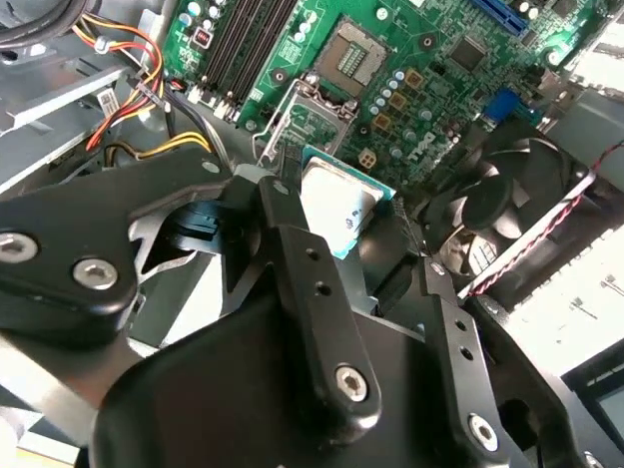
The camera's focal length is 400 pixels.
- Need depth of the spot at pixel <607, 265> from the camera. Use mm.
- about 177 mm
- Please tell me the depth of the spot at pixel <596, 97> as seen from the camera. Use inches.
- about 9 in
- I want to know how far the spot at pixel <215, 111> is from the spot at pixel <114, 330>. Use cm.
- about 24 cm
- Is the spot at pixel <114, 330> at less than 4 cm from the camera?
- no
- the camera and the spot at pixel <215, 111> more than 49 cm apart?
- no
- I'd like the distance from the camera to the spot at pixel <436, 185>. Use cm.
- about 33 cm
